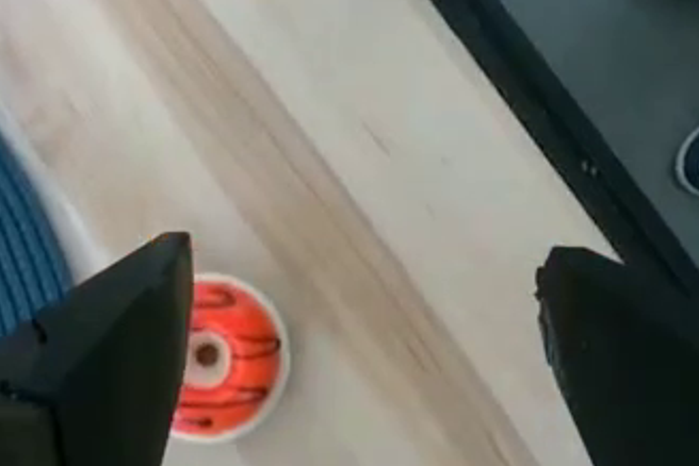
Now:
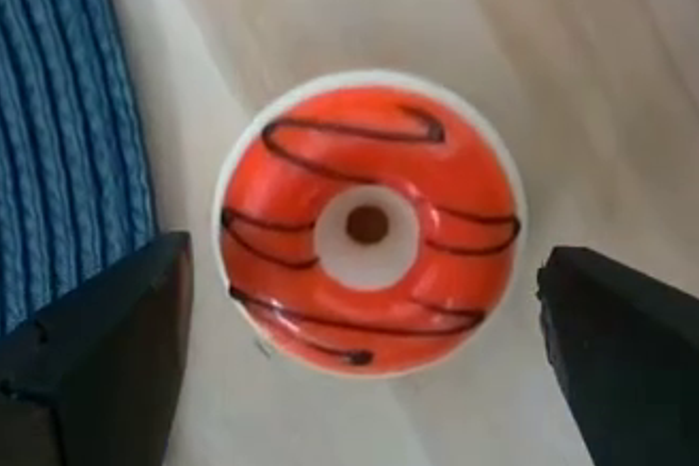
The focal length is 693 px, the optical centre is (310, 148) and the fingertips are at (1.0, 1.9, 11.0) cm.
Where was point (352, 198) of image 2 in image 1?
[196, 340]
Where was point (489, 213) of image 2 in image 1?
[261, 336]
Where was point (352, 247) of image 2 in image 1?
[199, 368]
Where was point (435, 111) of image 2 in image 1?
[230, 290]
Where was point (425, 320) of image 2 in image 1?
[238, 396]
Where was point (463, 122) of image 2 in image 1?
[244, 293]
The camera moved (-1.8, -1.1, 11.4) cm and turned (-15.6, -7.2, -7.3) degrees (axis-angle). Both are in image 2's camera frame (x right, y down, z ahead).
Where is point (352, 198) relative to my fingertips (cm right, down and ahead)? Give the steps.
In image 1: (196, 340)
Lens distortion: small
With the camera's turn undone = (196, 340) rotated by (15.6, 7.2, 7.3) degrees = (276, 136)
Shift in x = 276 - 352 = -76 px
Pixels from centre = 276 - 310 = -34 px
Depth = (focal length * move right - pixels from centre * move ahead) / shift = (693 * (-1.8) - (-34) * 11.4) / (-76) = (-1247.4 - (-387.6)) / (-76) = -859.8 / (-76) = 11.3 cm
Right of the camera = (x - centre x) * depth / focal length = (352 - 310) * 11.3 / 693 = 0.7 cm
Down from the camera = (y - centre y) * depth / focal length = (198 - 148) * 11.3 / 693 = 0.8 cm
Offset = (right, down, depth) - fingertips = (0.7, 0.8, 11.3) - (1.0, 1.9, 11.0) = (-0.3, -1.1, 0.3) cm
Would the fingertips close on that exact spot? maybe
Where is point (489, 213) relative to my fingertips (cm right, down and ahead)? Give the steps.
In image 1: (261, 336)
Lens distortion: small
With the camera's turn undone = (261, 336) rotated by (15.6, 7.2, 7.3) degrees = (338, 141)
Shift in x = 338 - 489 = -151 px
Pixels from centre = 338 - 310 = 28 px
Depth = (focal length * move right - pixels from centre * move ahead) / shift = (693 * (-1.8) - 28 * 11.4) / (-151) = (-1247.4 - 319.2) / (-151) = -1566.6 / (-151) = 10.4 cm
Right of the camera = (x - centre x) * depth / focal length = (489 - 310) * 10.4 / 693 = 2.7 cm
Down from the camera = (y - centre y) * depth / focal length = (213 - 148) * 10.4 / 693 = 1.0 cm
Offset = (right, down, depth) - fingertips = (2.7, 1.0, 10.4) - (1.0, 1.9, 11.0) = (1.7, -0.9, -0.6) cm
Would the fingertips close on that exact spot? maybe
